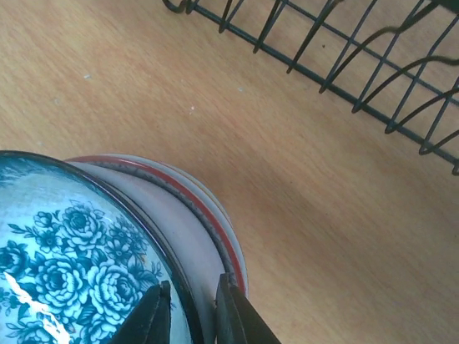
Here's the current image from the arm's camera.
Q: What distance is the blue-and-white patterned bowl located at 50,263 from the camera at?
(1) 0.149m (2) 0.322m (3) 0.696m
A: 1
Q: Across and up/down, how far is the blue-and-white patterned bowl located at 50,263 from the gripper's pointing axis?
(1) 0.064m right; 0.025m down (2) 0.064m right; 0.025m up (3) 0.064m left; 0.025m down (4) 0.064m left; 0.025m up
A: 3
